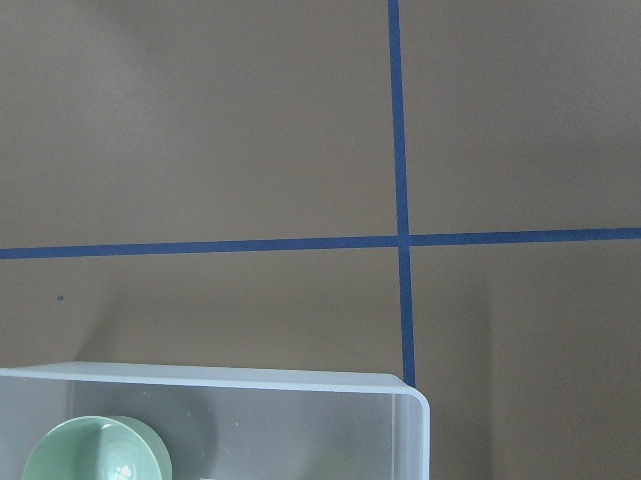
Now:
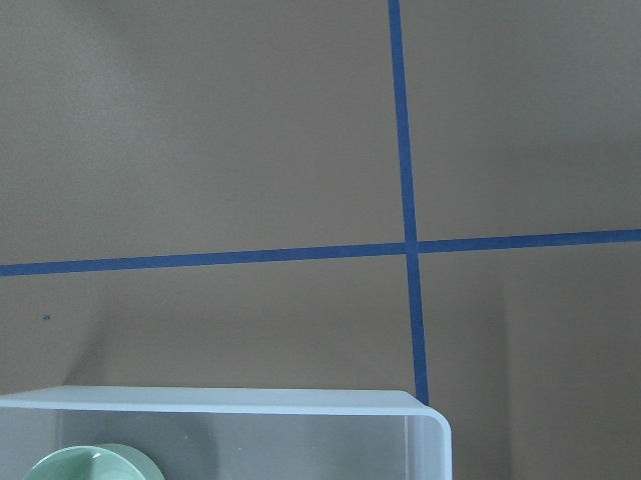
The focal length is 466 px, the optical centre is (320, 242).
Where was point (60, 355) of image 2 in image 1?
[72, 333]
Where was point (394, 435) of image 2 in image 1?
[381, 413]
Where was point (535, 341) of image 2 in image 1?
[516, 331]
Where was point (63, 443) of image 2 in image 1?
[74, 414]
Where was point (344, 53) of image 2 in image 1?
[344, 54]
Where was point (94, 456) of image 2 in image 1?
[103, 426]
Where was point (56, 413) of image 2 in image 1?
[68, 384]
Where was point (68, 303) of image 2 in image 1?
[80, 285]
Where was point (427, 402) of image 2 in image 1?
[413, 385]
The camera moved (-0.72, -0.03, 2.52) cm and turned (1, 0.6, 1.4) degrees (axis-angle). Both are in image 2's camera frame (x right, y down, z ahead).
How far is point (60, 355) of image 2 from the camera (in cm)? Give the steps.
Match in image 1: (72, 333)
Lens distortion: small
Corrected for the turn = (72, 333) rotated by (-1, -0.6, -1.4) degrees = (67, 348)
Shift in x = 67 − 60 = 7 px, too small to triangulate
Estimated depth ≈ 40.4 cm
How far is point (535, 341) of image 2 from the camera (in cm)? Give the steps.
Match in image 1: (516, 331)
Lens distortion: small
Corrected for the turn = (516, 331) rotated by (-1, -0.6, -1.4) degrees = (513, 334)
Shift in x = 513 − 535 = -22 px
Pixels from centre = 513 − 320 = 193 px
Depth = (focal length × move right − pixels from centre × move ahead) / shift = (466 × (-0.72) − 193 × 2.52) / (-22) = (-335.52 − 486.36) / (-22) = -821.88 / (-22) = 37.4 cm
